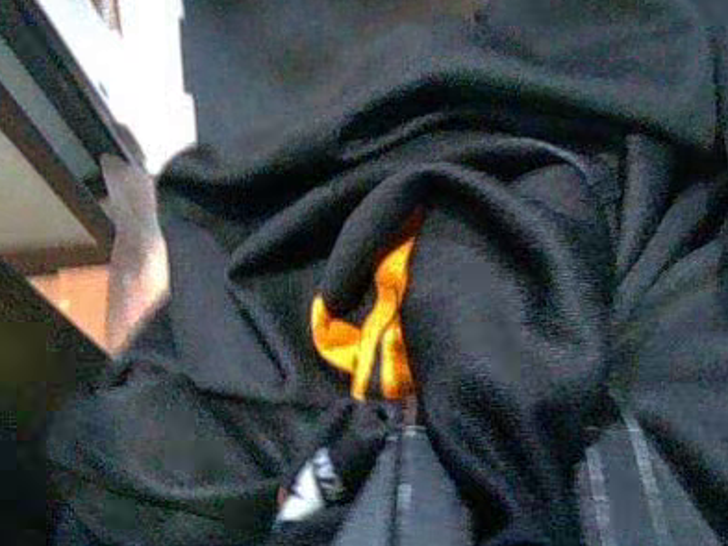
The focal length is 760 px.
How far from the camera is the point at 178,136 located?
1.097 m

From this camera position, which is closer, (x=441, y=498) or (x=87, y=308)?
(x=441, y=498)

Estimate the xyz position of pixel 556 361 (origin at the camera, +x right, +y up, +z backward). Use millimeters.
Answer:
(24, -11, -91)

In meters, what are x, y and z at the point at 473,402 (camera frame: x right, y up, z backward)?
(0.013, -0.016, -0.091)

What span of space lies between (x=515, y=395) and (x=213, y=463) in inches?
2.59

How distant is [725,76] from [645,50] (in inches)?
0.53

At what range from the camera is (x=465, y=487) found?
3.40 inches

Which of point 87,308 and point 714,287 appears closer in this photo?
point 714,287

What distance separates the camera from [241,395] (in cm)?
13.4

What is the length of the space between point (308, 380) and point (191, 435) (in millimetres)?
23

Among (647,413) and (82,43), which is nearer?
(647,413)

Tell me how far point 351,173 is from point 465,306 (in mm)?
53

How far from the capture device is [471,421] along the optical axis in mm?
91

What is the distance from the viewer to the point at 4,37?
34.86 inches

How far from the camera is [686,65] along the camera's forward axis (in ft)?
0.390

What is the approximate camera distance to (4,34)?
883 millimetres

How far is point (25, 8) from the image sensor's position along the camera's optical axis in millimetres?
882

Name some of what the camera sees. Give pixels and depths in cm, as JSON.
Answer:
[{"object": "orange strip", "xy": [375, 322], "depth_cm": 13.6}]
